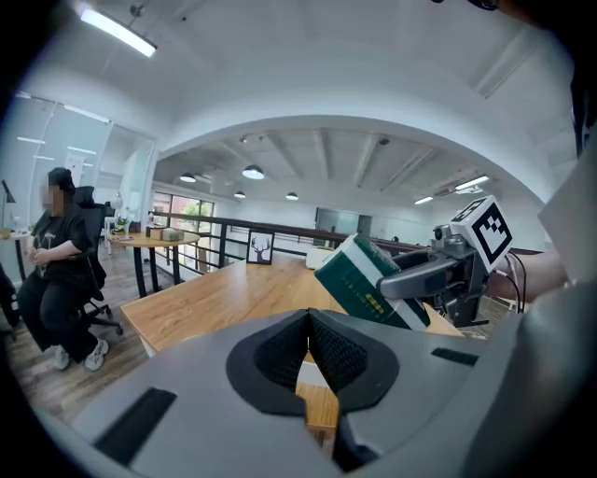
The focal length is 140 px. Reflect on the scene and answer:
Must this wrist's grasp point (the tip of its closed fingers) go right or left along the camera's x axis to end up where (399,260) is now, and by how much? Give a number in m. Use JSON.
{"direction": "right", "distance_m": 0.161}

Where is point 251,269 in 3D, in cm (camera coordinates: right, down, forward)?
(-27.1, 15.5, 70.8)

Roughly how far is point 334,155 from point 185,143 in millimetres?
4197

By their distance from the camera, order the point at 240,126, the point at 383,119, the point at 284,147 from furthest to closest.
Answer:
the point at 284,147 > the point at 240,126 > the point at 383,119

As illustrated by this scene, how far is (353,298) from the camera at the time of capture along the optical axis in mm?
161

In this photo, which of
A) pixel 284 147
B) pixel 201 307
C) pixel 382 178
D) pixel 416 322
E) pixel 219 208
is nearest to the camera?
pixel 416 322

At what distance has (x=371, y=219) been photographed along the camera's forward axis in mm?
6279

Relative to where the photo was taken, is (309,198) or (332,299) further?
(309,198)

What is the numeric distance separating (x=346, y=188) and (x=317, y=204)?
62.18 inches

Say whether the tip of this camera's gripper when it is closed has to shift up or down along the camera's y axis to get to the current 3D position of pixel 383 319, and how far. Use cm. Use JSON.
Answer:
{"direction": "down", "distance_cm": 4.5}

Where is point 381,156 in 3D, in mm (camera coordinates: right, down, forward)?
(2390, -2568, 3661)

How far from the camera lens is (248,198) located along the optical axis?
7.02m

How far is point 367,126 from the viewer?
115.0cm

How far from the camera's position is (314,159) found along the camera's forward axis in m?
4.71

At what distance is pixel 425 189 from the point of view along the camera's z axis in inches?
181.54

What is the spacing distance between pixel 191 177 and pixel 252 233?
4.95m

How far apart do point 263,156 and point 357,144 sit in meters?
3.20

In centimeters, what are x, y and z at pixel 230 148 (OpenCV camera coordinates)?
(-230.5, -290.7, 377.6)

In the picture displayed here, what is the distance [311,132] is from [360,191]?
152.64 inches

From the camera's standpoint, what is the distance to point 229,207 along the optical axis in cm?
717.4

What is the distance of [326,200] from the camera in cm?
642.6

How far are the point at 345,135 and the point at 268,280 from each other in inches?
163.11

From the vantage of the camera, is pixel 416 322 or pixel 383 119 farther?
pixel 383 119

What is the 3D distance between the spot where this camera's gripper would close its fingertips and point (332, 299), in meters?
0.47

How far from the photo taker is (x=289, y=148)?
420.2 cm

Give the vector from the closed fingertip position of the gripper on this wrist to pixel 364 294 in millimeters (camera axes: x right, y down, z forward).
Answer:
(65, 12, 46)

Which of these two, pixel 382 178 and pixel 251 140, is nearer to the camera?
pixel 251 140
